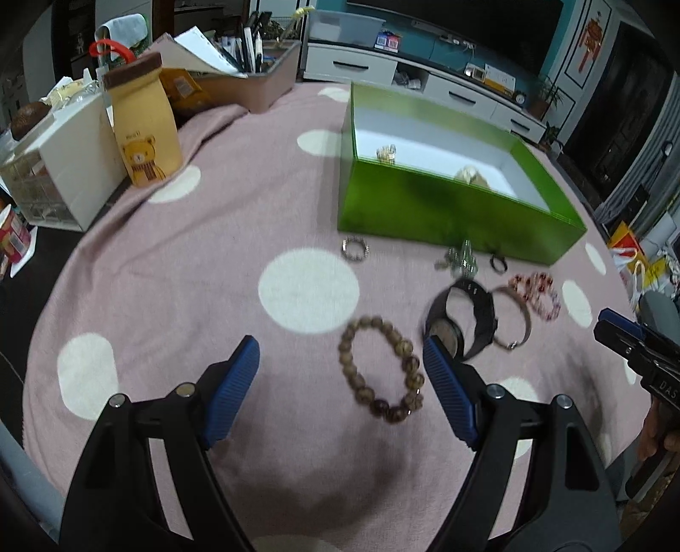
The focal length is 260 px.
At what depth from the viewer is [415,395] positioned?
151 millimetres

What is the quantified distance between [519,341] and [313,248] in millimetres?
199

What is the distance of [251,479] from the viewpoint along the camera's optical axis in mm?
107

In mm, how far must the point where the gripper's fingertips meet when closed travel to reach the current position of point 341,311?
49

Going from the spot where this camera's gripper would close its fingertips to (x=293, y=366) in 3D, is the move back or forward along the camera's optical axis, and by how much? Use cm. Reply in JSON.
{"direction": "forward", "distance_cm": 2.2}

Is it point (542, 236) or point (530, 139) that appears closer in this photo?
point (542, 236)

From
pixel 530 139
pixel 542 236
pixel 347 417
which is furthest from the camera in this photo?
pixel 530 139

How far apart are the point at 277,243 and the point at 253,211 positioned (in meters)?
0.043

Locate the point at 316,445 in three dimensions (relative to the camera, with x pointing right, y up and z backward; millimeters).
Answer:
(-14, -103, -127)

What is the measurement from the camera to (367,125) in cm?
32.5

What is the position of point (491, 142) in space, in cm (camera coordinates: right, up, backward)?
(23.6, 19.7, -32.1)

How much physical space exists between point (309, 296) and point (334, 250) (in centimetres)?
4.6

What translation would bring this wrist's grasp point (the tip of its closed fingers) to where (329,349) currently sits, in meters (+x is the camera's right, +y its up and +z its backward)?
(-0.007, -0.017, -0.032)

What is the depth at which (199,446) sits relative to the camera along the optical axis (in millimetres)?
48

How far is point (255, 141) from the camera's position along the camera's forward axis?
11.16 inches

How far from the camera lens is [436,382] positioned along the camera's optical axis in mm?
96

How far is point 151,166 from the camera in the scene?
0.666 ft

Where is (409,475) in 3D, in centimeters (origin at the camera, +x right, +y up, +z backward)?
(4.3, -12.9, -12.1)

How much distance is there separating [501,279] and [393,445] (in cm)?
18.5

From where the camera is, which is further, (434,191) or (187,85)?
(187,85)

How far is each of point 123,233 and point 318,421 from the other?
0.755ft

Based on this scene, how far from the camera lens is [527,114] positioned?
4.784ft

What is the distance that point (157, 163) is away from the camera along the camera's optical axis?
0.205m

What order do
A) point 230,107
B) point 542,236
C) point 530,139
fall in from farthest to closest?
point 530,139 → point 230,107 → point 542,236

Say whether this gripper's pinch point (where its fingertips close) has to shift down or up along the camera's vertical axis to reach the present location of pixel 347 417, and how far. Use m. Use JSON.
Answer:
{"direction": "down", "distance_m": 0.055}

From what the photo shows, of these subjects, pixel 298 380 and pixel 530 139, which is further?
pixel 530 139

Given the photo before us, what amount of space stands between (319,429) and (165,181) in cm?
26.8
